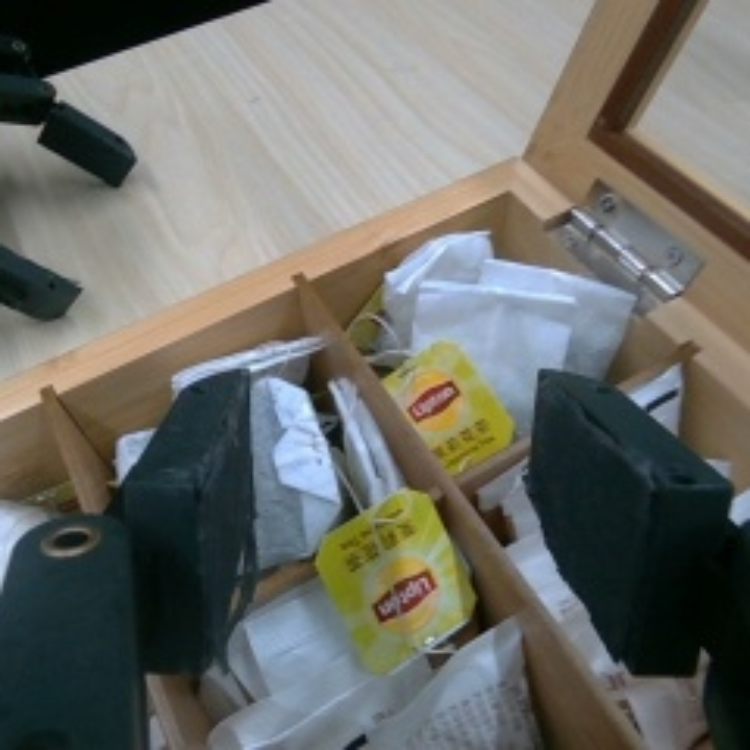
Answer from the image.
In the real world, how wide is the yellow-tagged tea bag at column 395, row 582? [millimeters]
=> I'd say 28 mm.
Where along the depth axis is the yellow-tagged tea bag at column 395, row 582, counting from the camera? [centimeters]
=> About 13.9 cm.
